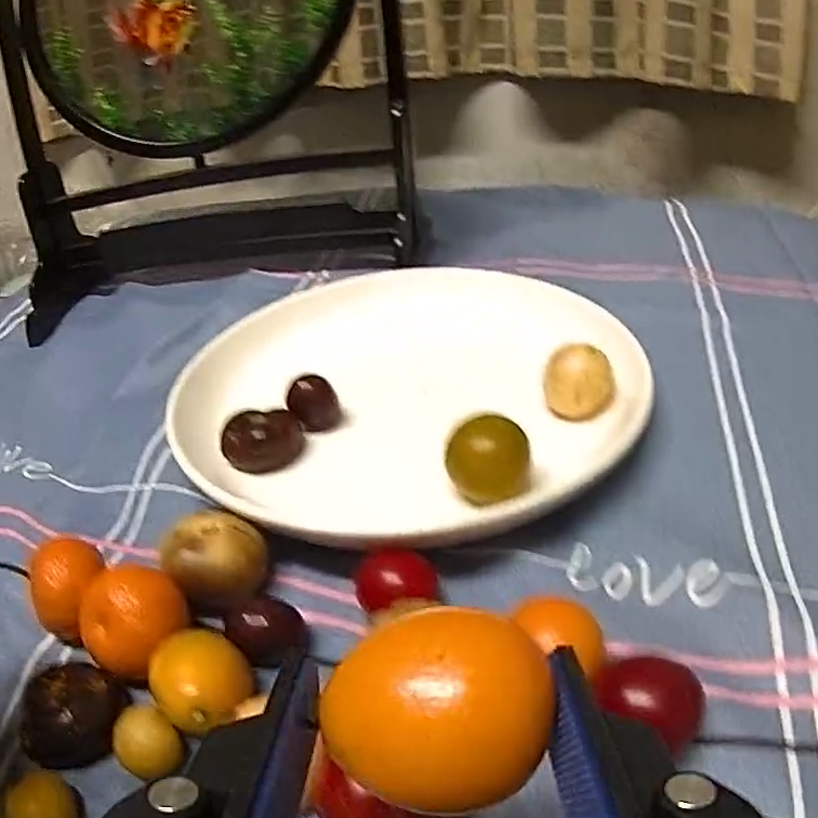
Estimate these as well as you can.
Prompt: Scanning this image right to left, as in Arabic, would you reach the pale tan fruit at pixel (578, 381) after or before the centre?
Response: Before

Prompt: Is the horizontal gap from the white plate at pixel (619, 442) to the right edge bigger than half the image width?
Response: No

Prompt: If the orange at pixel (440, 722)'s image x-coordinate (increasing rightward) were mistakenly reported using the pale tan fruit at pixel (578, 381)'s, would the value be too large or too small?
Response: Too large

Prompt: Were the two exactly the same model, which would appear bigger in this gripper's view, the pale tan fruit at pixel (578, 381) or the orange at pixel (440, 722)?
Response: The orange

